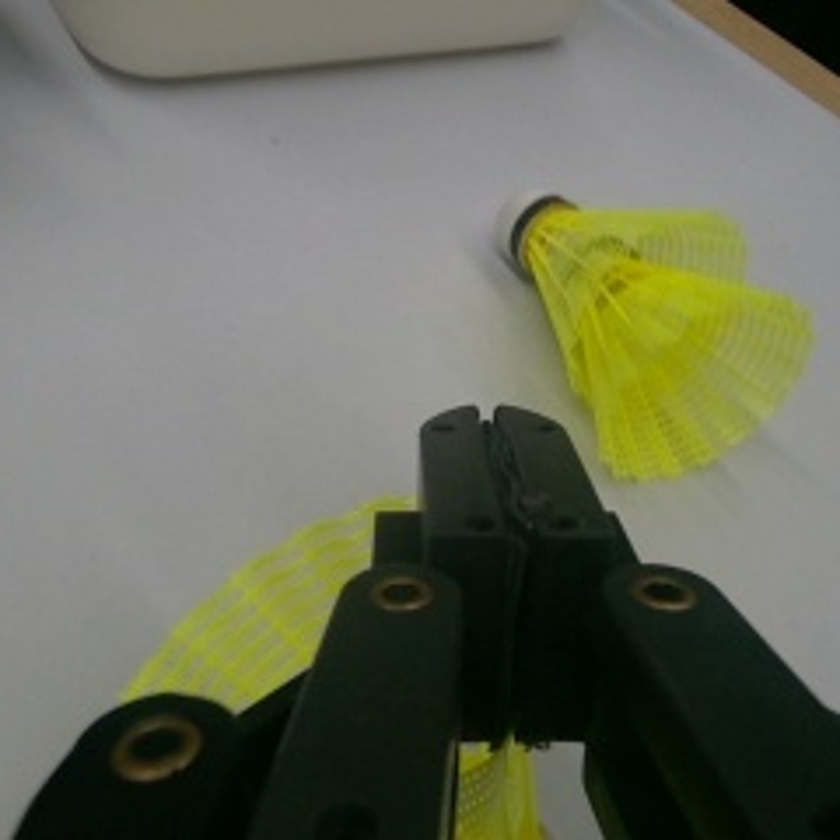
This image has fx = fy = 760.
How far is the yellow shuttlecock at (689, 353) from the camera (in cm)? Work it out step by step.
True size ~ 7.9 cm
Edges: (621, 212), (732, 442)
Size in pixels = sqrt((732 - 621)**2 + (442 - 212)**2) = 255 px
Depth = focal length * true size / size in pixels = 760 * 7.9 / 255 = 23.5 cm
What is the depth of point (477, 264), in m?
0.267
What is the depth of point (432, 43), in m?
0.334
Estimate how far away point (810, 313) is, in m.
0.290
